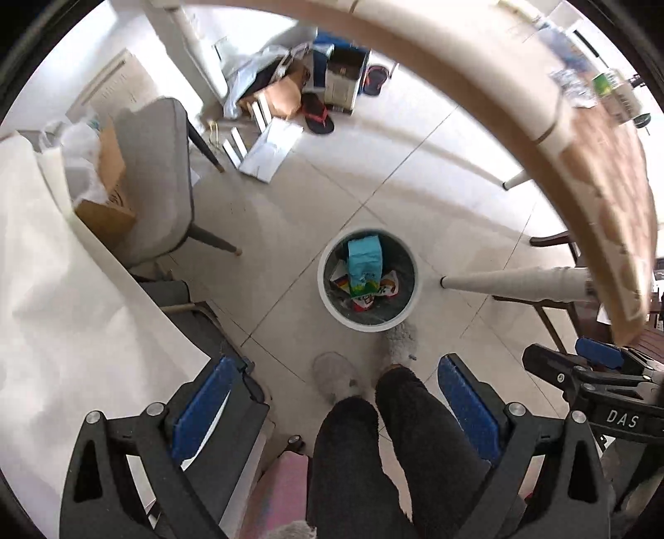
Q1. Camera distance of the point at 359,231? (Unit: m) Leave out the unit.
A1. 0.62

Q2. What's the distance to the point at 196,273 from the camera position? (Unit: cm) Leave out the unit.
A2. 83

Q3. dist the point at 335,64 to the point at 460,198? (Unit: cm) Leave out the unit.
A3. 71

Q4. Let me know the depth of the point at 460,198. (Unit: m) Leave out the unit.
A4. 0.92

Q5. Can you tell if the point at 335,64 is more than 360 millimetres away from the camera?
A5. Yes

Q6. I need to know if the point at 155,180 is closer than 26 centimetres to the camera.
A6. No

